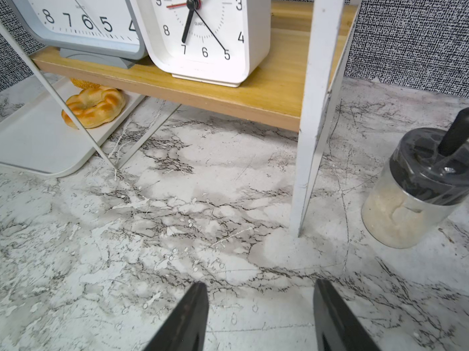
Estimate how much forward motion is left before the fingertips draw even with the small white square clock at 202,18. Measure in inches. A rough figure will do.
About 4 in.

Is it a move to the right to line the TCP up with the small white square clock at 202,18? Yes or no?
No.

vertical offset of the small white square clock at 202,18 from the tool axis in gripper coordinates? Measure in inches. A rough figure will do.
4 in up.

